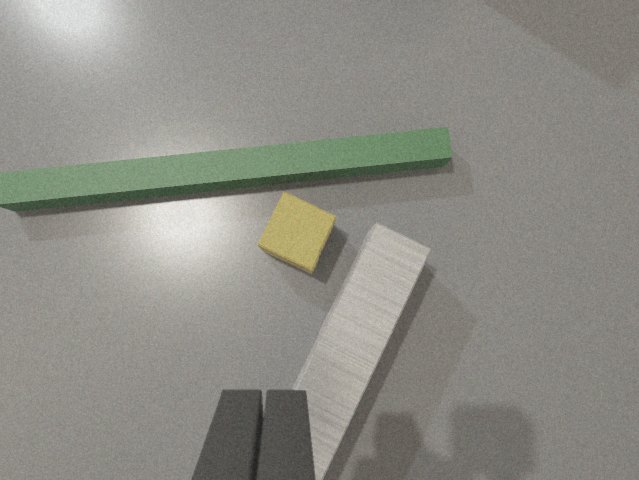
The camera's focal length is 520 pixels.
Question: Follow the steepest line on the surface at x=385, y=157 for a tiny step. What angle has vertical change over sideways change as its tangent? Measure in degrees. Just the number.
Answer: 0

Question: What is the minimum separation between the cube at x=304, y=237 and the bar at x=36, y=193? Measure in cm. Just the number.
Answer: 1.0

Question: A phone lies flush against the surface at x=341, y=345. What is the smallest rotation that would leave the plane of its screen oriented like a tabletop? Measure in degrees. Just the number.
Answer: 0

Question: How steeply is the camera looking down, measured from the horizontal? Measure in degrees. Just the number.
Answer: 83

